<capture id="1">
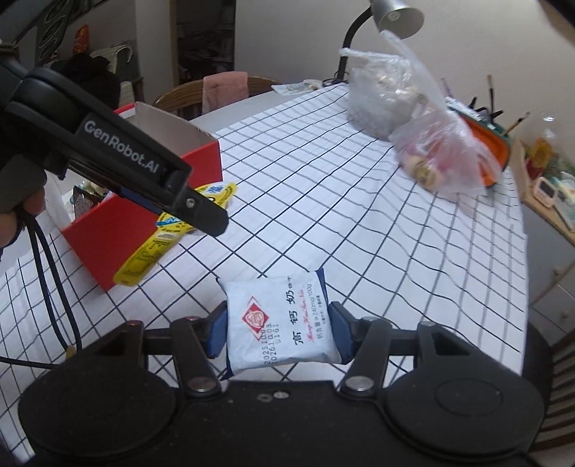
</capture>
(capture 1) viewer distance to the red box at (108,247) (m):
0.248
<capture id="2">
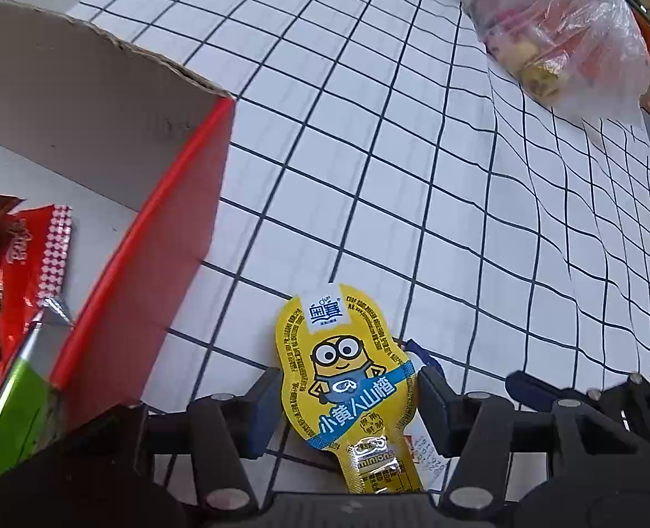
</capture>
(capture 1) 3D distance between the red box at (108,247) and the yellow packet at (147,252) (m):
0.153
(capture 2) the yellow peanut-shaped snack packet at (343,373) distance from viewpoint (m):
0.152
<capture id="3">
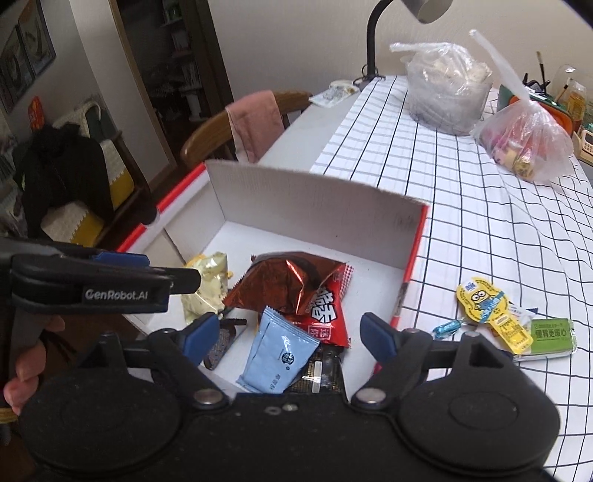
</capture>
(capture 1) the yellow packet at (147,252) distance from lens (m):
0.142
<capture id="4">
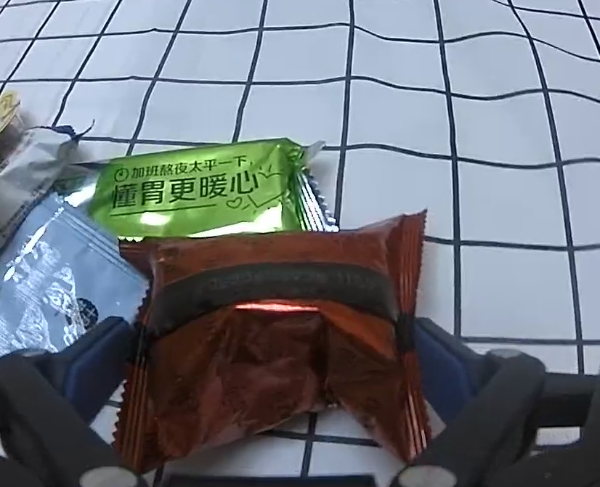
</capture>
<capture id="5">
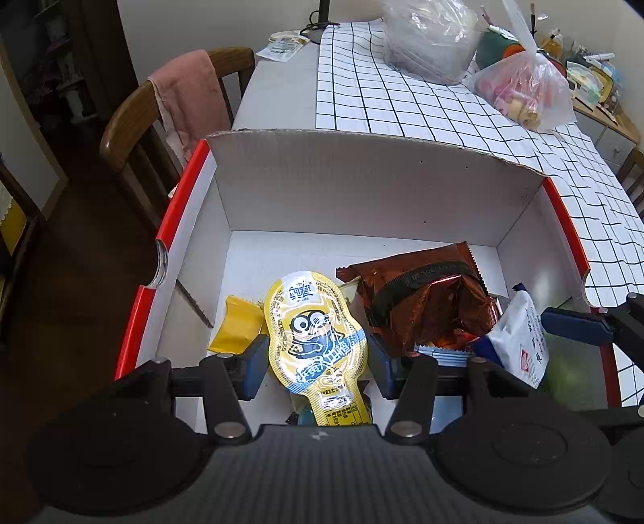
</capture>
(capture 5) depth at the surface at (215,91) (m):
0.552
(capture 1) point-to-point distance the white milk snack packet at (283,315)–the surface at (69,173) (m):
0.496
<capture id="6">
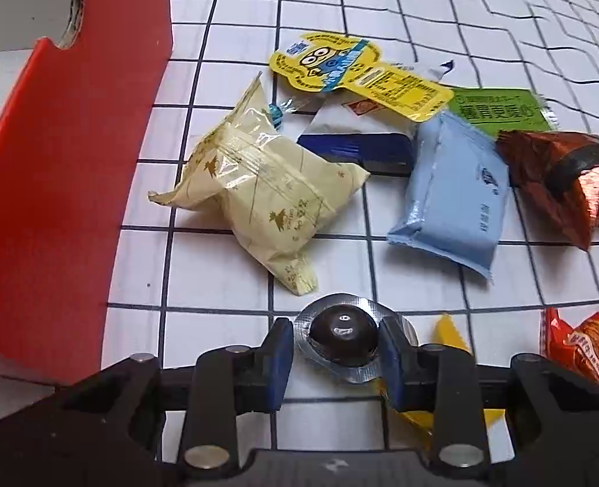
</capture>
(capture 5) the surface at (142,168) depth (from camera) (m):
0.488
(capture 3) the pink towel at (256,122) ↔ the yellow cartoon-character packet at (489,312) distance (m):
0.720
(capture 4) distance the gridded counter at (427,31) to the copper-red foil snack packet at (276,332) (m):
0.197
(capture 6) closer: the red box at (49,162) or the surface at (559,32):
red box at (49,162)
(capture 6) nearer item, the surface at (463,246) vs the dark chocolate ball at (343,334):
dark chocolate ball at (343,334)
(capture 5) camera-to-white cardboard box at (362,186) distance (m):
0.232
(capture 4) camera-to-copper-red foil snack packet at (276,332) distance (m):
0.126
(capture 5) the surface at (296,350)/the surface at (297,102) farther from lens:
surface at (297,102)
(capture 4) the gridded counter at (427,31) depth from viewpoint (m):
0.257
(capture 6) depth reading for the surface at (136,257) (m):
0.192
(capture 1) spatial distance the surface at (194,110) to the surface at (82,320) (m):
0.774
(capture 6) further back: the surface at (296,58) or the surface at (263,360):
surface at (296,58)
